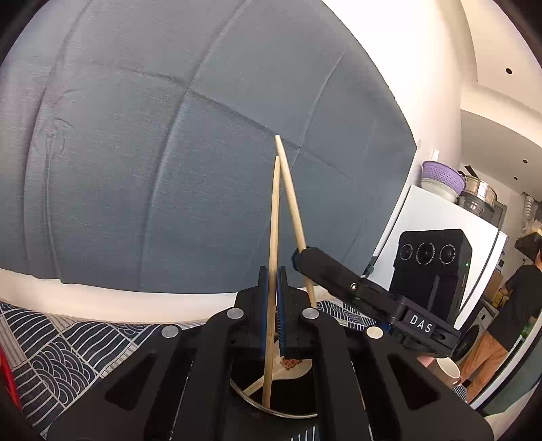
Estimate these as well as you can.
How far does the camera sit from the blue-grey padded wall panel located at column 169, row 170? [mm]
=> 236 millimetres or so.
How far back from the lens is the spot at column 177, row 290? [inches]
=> The depth is 12.8 inches.
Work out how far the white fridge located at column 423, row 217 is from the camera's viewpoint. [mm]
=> The camera is 687 millimetres from the white fridge located at column 423, row 217.
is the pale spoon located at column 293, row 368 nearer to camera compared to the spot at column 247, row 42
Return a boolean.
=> true
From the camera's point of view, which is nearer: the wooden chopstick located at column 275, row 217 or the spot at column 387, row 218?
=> It looks like the wooden chopstick located at column 275, row 217 is nearer.
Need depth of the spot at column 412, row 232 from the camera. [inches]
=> It's about 7.2 inches away.
